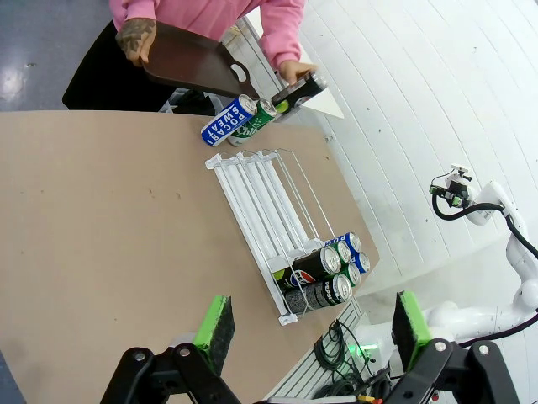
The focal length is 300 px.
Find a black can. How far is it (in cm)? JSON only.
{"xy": [322, 264], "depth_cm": 54.3}
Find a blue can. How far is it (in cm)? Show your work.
Location: (241, 108)
Edge pixels: (221, 111), (235, 129)
Span in the image = sqrt((235 - 221)^2 + (129 - 111)^2) = 23 px
True span ≈ 4.9 cm
Depth = focal length * true span / span in the image = 300 * 4.9 / 23 = 63.9 cm
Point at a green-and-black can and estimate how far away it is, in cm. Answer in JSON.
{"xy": [266, 114], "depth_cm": 65.1}
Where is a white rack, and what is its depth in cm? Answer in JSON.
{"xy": [275, 233], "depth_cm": 69.7}
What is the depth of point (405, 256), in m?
1.972
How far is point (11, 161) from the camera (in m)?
0.322
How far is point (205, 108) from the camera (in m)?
2.030
